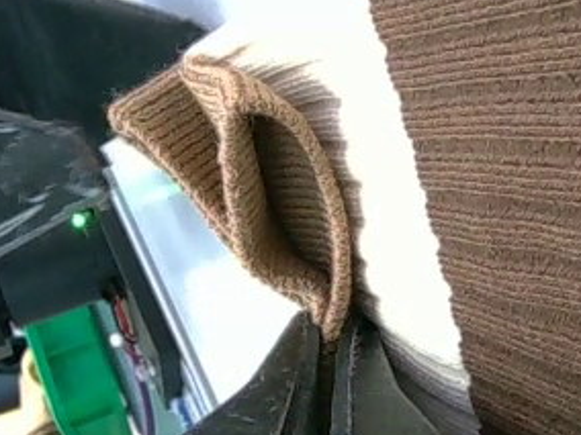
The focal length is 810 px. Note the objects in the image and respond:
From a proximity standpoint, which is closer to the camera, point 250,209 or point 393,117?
point 393,117

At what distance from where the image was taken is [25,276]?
0.434m

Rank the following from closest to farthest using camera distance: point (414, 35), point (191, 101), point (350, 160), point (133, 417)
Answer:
point (414, 35), point (350, 160), point (191, 101), point (133, 417)

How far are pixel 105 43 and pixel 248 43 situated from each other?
0.063 meters

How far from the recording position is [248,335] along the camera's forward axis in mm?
241

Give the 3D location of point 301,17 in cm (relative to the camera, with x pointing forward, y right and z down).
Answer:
(12.7, 0.2, -3.1)

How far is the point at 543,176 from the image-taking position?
83mm

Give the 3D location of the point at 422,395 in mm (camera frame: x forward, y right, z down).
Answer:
(126, 21, 28)

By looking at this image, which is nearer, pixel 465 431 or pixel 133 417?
pixel 465 431

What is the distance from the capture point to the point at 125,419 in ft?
2.696

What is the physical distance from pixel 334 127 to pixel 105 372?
740mm

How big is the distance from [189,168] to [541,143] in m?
0.076

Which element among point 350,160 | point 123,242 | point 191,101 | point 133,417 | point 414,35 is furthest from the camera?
point 133,417

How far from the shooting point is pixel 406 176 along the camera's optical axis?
109 mm

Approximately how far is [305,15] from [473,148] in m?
0.044

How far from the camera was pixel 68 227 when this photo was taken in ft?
1.455

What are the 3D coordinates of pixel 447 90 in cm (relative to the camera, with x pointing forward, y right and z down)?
(9.5, 1.9, -1.5)

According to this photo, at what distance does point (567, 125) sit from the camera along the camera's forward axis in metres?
0.077

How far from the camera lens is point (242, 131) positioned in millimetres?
134

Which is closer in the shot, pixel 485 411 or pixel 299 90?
pixel 485 411

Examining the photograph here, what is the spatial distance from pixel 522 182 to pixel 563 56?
1.7 cm

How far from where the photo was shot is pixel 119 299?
0.463 metres

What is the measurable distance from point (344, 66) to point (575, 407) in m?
0.058
